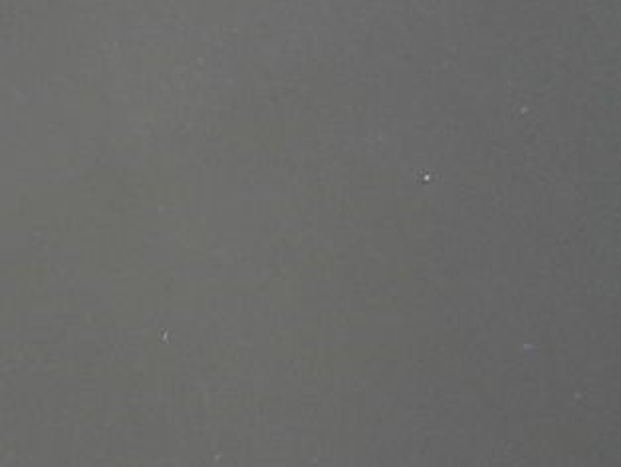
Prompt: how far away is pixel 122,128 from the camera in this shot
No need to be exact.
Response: 314 millimeters

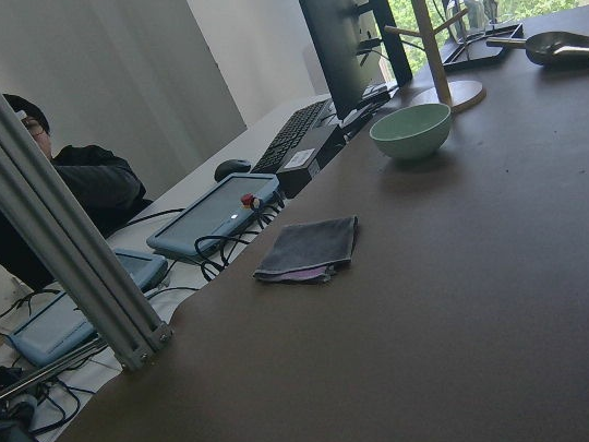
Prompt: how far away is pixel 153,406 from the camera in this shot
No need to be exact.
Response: 504 millimeters

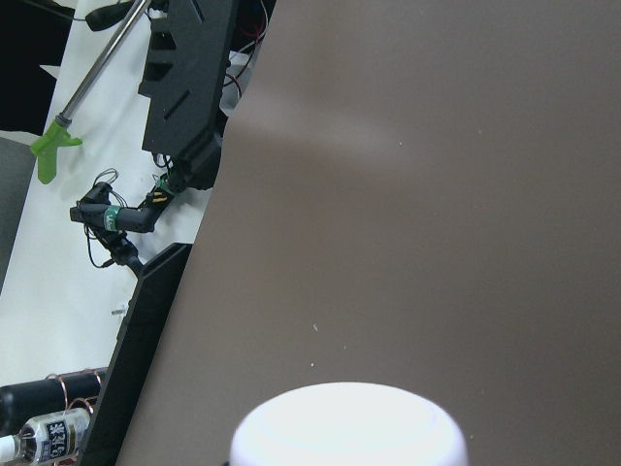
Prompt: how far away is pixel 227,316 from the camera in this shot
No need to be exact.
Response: 515 millimeters

